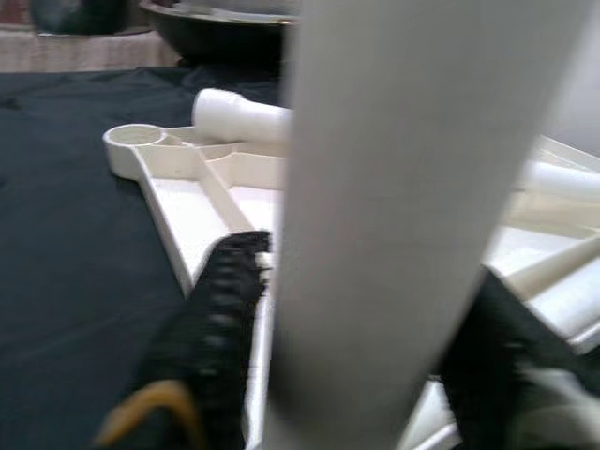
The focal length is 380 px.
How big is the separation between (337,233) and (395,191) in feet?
0.033

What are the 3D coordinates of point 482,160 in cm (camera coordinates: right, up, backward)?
(2.6, 0.9, -5.3)

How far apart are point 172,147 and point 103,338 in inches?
6.41

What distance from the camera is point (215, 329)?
5.9 cm

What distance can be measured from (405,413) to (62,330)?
0.645ft

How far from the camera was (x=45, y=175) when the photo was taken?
325 millimetres

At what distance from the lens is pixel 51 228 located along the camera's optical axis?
26.9 cm

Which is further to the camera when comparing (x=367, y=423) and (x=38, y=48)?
(x=38, y=48)

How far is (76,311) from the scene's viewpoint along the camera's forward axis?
0.694ft

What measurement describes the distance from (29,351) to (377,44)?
22.1 centimetres

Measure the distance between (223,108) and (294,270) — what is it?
293mm

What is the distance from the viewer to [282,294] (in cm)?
6.4

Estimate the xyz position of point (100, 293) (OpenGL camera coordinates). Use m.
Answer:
(-0.118, -0.043, -0.224)

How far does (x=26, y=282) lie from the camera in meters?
0.225

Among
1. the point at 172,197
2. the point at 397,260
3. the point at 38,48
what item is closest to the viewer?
the point at 397,260

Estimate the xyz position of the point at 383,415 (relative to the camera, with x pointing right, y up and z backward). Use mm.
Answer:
(16, -36, -69)

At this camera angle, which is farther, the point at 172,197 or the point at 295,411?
the point at 172,197

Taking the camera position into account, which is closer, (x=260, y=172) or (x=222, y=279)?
(x=222, y=279)

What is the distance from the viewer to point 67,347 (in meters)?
0.193

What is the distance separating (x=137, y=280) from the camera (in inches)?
9.27

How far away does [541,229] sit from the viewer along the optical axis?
31.4 cm

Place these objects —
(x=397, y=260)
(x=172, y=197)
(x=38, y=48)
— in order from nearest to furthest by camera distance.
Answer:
(x=397, y=260) < (x=172, y=197) < (x=38, y=48)
